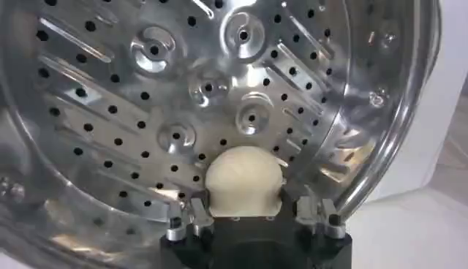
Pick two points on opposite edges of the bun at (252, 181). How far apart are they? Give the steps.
Real size: about 6.7 cm
Edges: (205, 182), (283, 181)
Apparent size = sqrt((283 - 205)^2 + (182 - 181)^2) = 78 px
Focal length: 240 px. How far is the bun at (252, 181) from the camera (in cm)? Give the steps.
Distance = focal length * real size / apparent size = 240 * 6.7 / 78 = 20.6 cm
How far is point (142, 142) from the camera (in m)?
0.205
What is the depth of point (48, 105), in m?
0.173
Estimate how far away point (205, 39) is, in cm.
18.7
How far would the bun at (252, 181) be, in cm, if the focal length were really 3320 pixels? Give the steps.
Distance = focal length * real size / apparent size = 3320 * 6.7 / 78 = 285.2 cm
